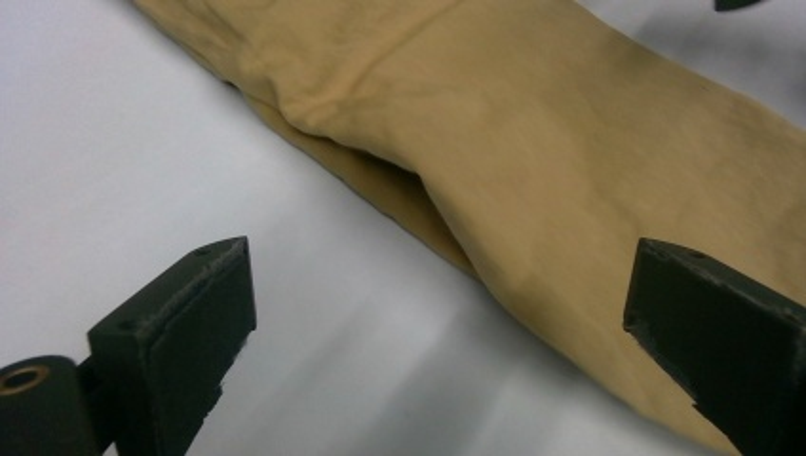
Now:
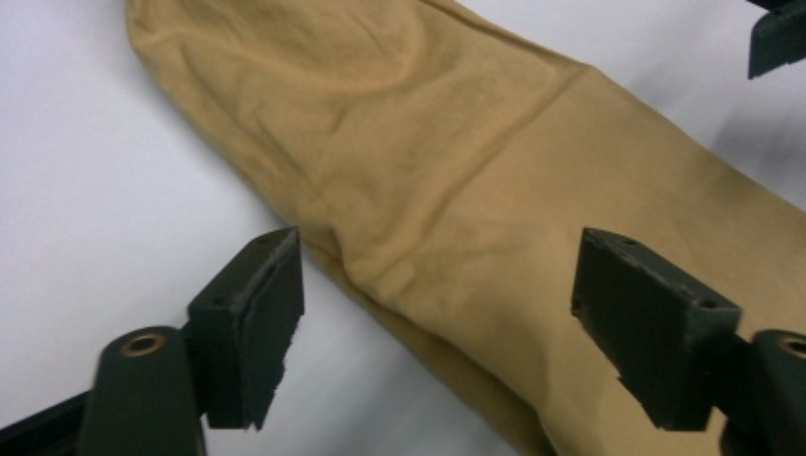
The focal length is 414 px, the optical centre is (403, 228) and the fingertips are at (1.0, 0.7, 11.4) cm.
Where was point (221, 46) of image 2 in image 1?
out of view
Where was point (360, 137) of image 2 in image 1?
[293, 10]
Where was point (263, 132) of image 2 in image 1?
[210, 11]
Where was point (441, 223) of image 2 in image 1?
[366, 81]
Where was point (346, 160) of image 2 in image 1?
[281, 28]
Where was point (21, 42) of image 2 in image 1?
out of view
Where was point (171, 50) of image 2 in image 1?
out of view
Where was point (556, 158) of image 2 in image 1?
[475, 37]
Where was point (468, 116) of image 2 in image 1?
[394, 3]
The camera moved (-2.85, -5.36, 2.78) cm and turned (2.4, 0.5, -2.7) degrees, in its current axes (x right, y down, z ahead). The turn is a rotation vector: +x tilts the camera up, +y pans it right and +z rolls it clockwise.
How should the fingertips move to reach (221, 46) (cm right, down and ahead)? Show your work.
In image 1: out of view, so can't triangulate
Depth ≈ 17.3 cm
Right of the camera = (x - centre x) · depth / focal length = (221 - 403) · 17.3 / 414 = -7.6 cm
Down from the camera = (y - centre y) · depth / focal length = (46 - 228) · 17.3 / 414 = -7.6 cm
Offset = (right, down, depth) - fingertips = (-7.6, -7.6, 17.3) - (1.0, 0.7, 11.4) = (-8.6, -8.3, 5.9) cm
Between the fingers? no
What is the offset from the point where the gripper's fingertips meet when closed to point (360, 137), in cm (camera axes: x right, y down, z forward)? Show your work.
In image 1: (293, 10)
Lens distortion: small
Corrected for the turn = (293, 10) rotated by (-2.4, -0.5, 2.7) degrees = (301, 26)
Shift in y = 26 - 137 = -111 px
Pixels from centre = 26 - 228 = -202 px
Depth = (focal length · move down - pixels from centre · move ahead) / shift = (414 · (-5.36) - (-202) · 2.78) / (-111) = (-2219.04 - (-561.56)) / (-111) = -1657.48 / (-111) = 14.9 cm
Right of the camera = (x - centre x) · depth / focal length = (360 - 403) · 14.9 / 414 = -1.5 cm
Down from the camera = (y - centre y) · depth / focal length = (137 - 228) · 14.9 / 414 = -3.3 cm
Offset = (right, down, depth) - fingertips = (-1.5, -3.3, 14.9) - (1.0, 0.7, 11.4) = (-2.5, -4.0, 3.5) cm
Between the fingers? no
